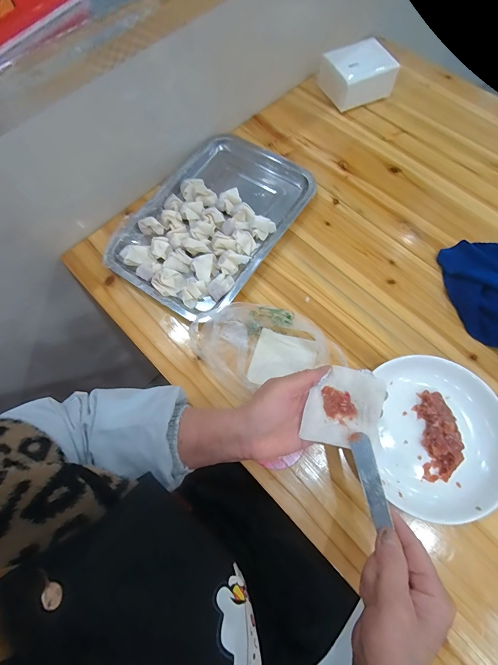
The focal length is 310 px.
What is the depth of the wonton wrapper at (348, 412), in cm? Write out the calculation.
Opposite edges: (352, 368), (335, 446)
Actual size ≈ 8.2 cm
Size in the image = √((352 − 335)² + (446 − 368)²) = 80 px
Distance from the camera = focal length × actual size ÷ size in the image = 310 × 8.2 ÷ 80 = 31.8 cm
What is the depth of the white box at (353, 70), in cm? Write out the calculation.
Opposite edges: (319, 87), (397, 61)
Actual size ≈ 14.7 cm
Size in the image = √((397 − 319)² + (87 − 61)²) = 82 px
Distance from the camera = focal length × actual size ÷ size in the image = 310 × 14.7 ÷ 82 = 55.6 cm
